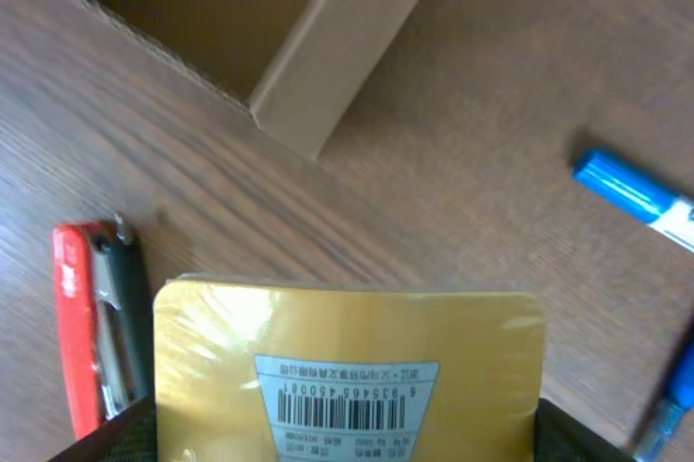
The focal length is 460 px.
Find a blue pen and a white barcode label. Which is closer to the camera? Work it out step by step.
Blue pen: pixel (693, 374), depth ≈ 19.5 cm
White barcode label: pixel (346, 407), depth ≈ 7.7 cm
Compare the depths: 7.7 < 19.5
Closer to the camera: white barcode label
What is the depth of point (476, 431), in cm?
8.2
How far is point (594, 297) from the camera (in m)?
0.203
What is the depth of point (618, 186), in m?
0.184
